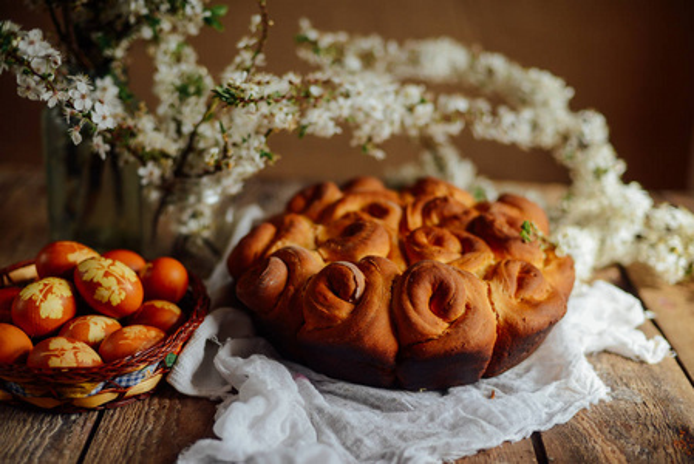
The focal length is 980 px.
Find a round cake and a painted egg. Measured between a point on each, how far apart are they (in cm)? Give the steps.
Round cake: pixel (404, 283), depth ≈ 78.8 cm
Painted egg: pixel (62, 354), depth ≈ 74.7 cm
Gap in the image plane ≈ 26.7 cm
Depth gap = 78.8 - 74.7 = 4.1 cm
Distance = sqrt(gap in the image plane^2 + depth gap^2) = sqrt(26.7^2 + 4.1^2) = 27.0 cm
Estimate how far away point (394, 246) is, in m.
0.871
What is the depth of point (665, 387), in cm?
85.2
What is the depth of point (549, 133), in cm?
110.6
